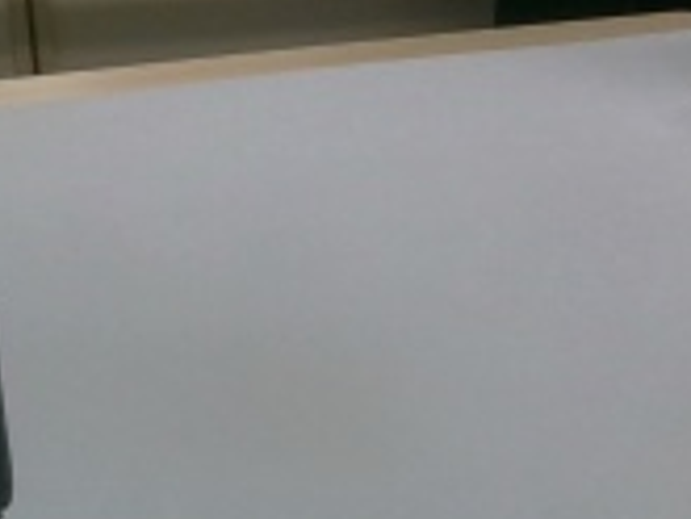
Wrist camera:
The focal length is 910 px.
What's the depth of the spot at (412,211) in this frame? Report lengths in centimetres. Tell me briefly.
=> The depth of the spot at (412,211) is 35 cm.
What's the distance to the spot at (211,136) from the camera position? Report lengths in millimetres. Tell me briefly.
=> Seen from the camera, the spot at (211,136) lies at a depth of 401 mm.
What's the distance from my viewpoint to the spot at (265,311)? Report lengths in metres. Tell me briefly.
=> The range from the camera to the spot at (265,311) is 0.29 m.
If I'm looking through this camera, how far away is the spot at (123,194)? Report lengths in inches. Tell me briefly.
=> The range from the camera to the spot at (123,194) is 14 in.
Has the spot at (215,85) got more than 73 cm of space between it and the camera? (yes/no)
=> No
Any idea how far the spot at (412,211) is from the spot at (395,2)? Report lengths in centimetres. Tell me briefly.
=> From the spot at (412,211) to the spot at (395,2) it is 157 cm.
